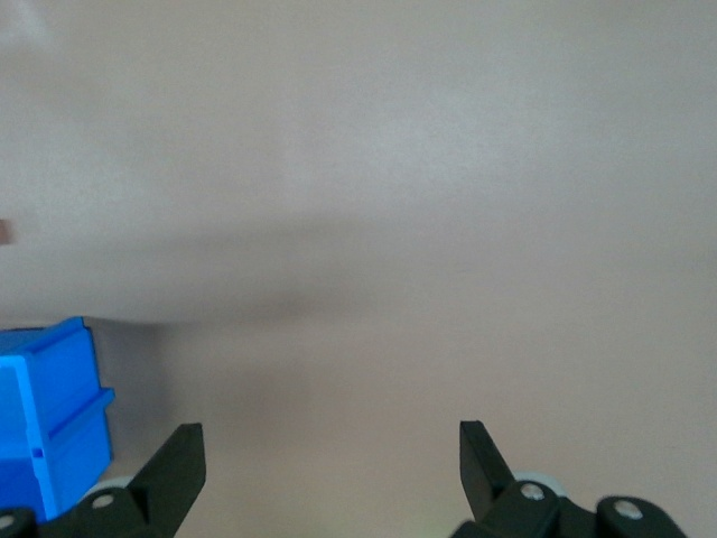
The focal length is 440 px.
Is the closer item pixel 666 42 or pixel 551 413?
pixel 666 42

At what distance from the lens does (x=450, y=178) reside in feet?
1.953

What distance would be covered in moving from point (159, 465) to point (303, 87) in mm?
540

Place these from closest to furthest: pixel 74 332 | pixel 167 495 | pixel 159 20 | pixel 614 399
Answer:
1. pixel 167 495
2. pixel 159 20
3. pixel 74 332
4. pixel 614 399

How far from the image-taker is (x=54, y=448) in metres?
0.531

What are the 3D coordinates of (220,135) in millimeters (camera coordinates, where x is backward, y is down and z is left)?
(-583, -183, 190)

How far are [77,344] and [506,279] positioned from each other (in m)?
0.615

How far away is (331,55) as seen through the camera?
562 millimetres

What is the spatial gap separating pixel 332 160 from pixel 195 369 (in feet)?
1.215

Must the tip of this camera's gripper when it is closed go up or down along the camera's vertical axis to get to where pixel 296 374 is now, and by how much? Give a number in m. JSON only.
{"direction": "down", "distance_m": 0.097}

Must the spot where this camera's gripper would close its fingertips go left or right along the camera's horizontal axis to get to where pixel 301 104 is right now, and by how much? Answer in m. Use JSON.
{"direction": "left", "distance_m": 0.068}

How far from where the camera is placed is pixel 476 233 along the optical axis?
0.611 metres

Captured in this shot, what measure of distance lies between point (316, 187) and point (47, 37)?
39.4 cm

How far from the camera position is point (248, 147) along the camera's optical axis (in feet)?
1.923

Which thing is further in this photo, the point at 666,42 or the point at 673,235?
the point at 673,235

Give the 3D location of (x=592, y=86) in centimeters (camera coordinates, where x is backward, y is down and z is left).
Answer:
(-57.0, -24.4, -30.7)

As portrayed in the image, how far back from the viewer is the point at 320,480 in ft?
2.267

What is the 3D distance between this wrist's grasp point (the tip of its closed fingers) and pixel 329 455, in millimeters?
569

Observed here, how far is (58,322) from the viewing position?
0.638m

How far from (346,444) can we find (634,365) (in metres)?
0.457

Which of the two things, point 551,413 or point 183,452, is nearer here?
point 183,452

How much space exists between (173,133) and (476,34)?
42.2cm

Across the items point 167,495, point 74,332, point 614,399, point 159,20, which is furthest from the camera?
point 614,399

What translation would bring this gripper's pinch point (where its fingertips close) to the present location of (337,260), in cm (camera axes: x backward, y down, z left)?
(-45.6, -7.4, 2.2)

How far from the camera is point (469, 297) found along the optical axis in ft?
2.067

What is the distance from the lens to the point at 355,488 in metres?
0.694

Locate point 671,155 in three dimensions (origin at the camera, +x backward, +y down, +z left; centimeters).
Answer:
(-58.8, -15.8, -42.5)
